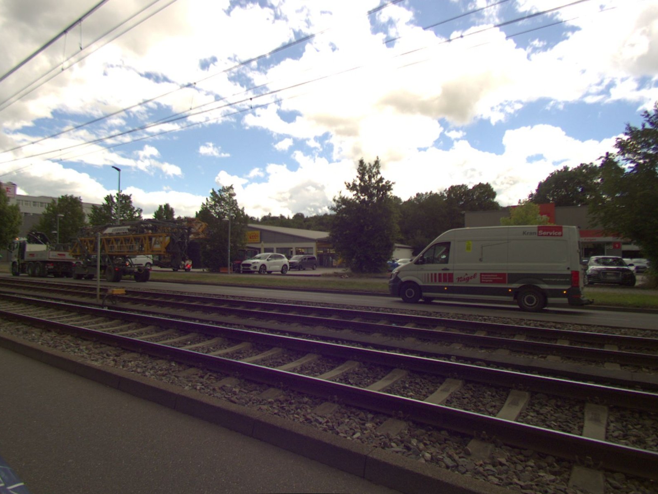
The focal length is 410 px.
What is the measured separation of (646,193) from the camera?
17.8 metres

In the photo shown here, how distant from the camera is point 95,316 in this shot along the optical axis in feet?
30.3

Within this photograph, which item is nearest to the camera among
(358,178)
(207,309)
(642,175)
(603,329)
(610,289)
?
(603,329)

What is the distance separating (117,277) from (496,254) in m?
21.2

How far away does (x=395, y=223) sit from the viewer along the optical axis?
26.9m

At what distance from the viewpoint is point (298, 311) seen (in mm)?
10450

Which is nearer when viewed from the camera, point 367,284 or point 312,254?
point 367,284

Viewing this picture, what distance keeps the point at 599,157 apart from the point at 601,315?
41.9ft

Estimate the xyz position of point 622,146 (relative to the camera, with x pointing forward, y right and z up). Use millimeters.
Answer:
(20357, 13949, 4667)

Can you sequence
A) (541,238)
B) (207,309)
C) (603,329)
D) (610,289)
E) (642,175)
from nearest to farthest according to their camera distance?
(603,329)
(207,309)
(610,289)
(541,238)
(642,175)

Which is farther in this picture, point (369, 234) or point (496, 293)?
point (369, 234)

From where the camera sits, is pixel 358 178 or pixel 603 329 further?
pixel 358 178

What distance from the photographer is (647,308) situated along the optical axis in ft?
43.0

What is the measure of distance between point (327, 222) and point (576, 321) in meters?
18.7

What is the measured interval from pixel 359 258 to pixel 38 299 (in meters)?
17.7

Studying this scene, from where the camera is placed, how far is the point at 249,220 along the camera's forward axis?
35.7 metres

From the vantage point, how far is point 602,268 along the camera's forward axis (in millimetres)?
11348

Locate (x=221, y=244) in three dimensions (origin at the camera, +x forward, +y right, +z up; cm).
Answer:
(3350, -893, 22)

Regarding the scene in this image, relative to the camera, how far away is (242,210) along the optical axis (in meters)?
34.3

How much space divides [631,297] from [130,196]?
145ft

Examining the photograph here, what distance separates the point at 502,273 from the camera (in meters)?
12.6

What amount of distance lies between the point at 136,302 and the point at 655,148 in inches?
886

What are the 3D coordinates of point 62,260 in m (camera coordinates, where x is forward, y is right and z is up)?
(29.10, -19.59, -0.96)
